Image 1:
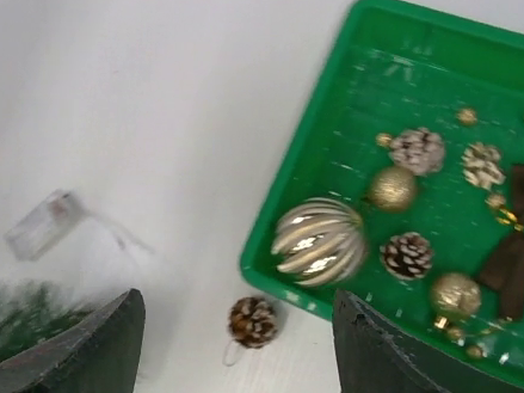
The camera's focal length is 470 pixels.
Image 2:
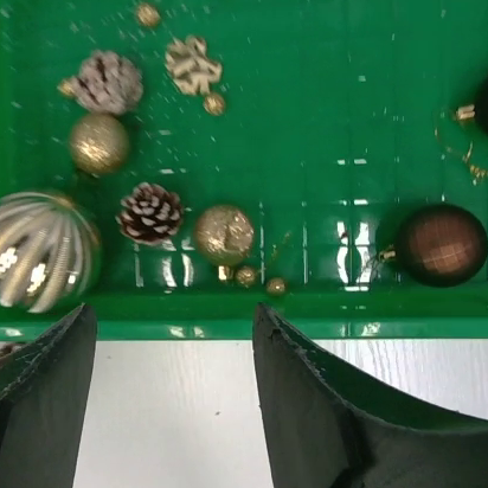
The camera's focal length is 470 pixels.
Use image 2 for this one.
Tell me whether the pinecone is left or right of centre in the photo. left
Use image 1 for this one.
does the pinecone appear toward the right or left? right
